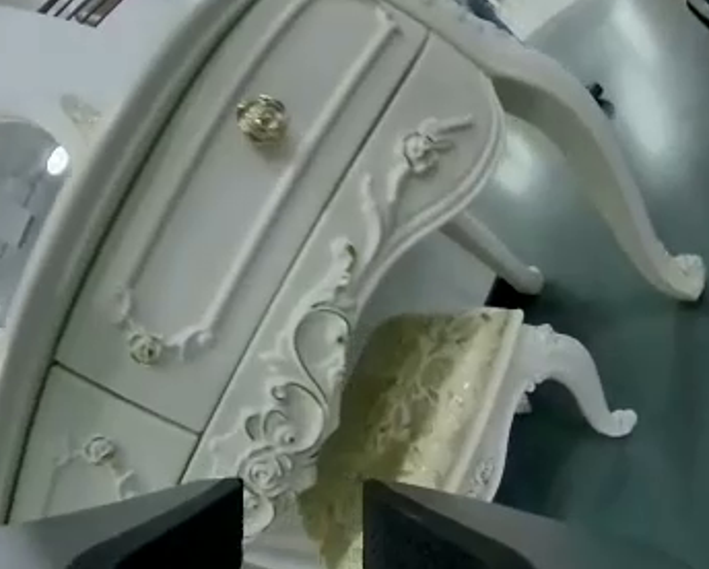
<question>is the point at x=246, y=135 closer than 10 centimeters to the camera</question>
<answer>no</answer>
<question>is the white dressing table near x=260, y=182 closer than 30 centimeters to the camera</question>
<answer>yes</answer>
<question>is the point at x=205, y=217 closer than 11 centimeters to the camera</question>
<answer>no</answer>
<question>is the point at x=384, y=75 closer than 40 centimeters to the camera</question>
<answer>yes</answer>
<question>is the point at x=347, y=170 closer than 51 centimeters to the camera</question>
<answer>yes</answer>
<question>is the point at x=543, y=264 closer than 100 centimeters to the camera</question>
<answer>yes</answer>
